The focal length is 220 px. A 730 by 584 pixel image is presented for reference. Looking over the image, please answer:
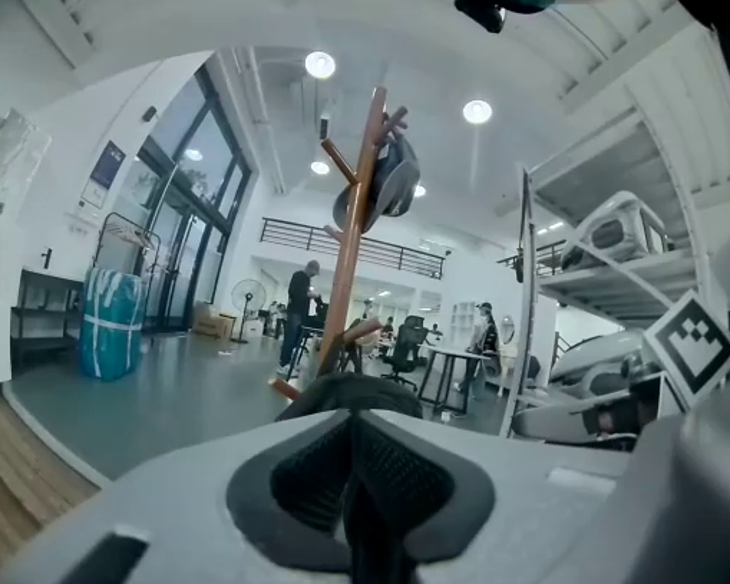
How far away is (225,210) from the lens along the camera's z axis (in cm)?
452.4

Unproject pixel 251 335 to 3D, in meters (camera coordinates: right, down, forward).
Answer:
(-2.996, 1.122, 5.226)

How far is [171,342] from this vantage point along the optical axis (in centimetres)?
265.3

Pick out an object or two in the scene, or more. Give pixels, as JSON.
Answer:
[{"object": "backpack", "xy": [332, 391]}]

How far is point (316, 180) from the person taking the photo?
610.6 centimetres

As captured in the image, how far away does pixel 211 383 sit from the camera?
1.773 meters

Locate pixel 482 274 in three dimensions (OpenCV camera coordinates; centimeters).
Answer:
(317.9, -49.0, 552.0)

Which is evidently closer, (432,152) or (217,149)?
(217,149)

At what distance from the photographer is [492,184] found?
5.190 metres

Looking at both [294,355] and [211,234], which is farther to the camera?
[211,234]

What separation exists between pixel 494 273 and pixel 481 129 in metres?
3.474

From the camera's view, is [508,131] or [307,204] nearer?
[508,131]

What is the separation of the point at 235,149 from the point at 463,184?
585.9cm

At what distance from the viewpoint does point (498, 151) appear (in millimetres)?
4199

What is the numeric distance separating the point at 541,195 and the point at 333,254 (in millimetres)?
5876

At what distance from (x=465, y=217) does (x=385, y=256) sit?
297.2cm

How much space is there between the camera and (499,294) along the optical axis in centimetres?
507.2

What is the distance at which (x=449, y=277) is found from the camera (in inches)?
241.46
